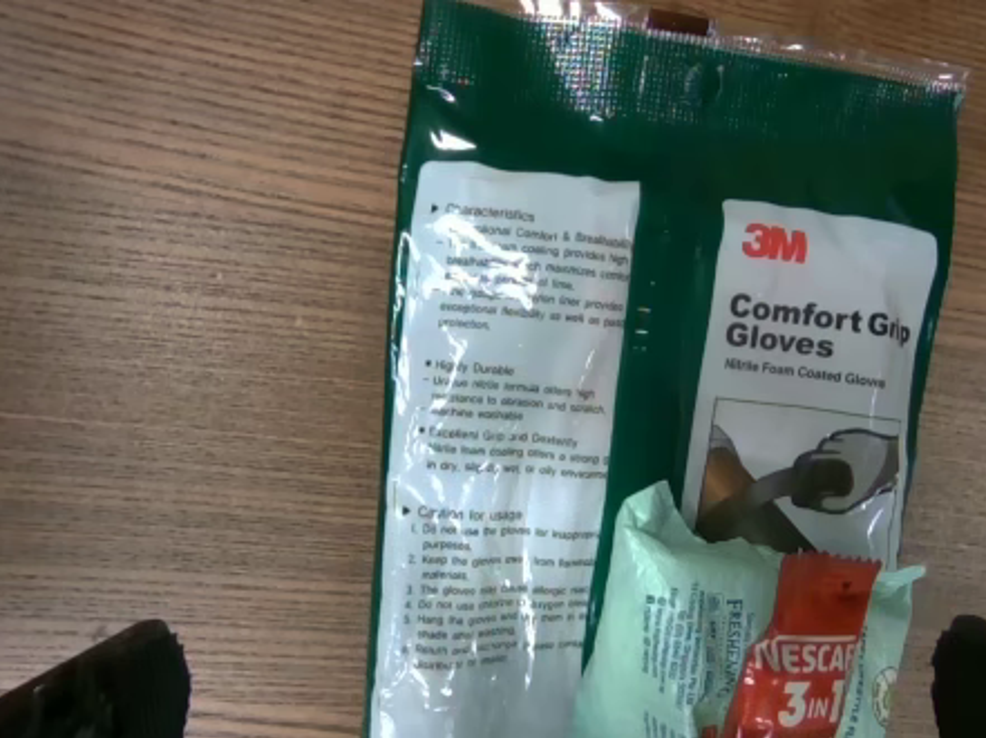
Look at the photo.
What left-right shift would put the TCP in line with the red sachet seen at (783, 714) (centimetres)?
right 4.1
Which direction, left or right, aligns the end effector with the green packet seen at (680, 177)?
right
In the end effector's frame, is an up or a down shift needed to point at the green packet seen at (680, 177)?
up
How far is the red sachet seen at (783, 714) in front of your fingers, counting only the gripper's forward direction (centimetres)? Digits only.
2.3
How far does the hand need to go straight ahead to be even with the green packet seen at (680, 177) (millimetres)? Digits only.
106
